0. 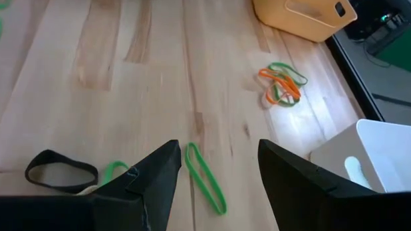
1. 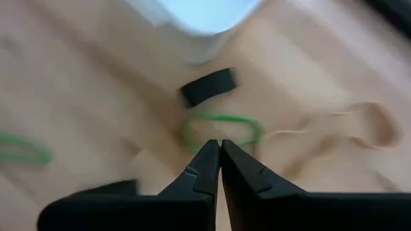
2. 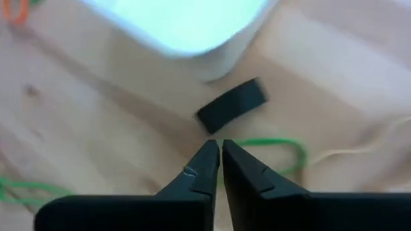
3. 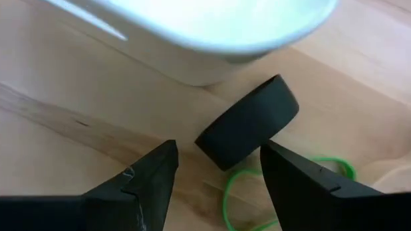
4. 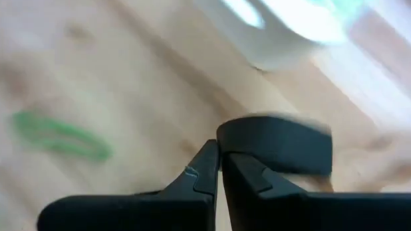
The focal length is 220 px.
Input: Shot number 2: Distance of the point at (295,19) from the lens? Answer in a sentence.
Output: The camera sees the point at (295,19) at a depth of 173 mm.
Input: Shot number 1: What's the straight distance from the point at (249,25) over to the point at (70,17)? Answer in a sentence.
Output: The vector from the point at (249,25) to the point at (70,17) has a length of 175 mm.
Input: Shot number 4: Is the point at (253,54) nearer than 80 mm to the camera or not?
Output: no
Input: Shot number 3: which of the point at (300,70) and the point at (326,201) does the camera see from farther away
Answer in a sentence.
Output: Of the point at (300,70) and the point at (326,201), the one sitting further away is the point at (300,70).
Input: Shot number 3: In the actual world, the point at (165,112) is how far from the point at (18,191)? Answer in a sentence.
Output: As the crow flies, the point at (165,112) to the point at (18,191) is 87 mm.
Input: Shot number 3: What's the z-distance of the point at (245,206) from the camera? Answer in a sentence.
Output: The image puts the point at (245,206) at a depth of 117 mm.
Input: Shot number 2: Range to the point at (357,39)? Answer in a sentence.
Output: The point at (357,39) lies at roughly 165 mm from the camera.
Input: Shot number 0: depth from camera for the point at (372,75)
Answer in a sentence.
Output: From the lens, the point at (372,75) is about 2424 mm away.
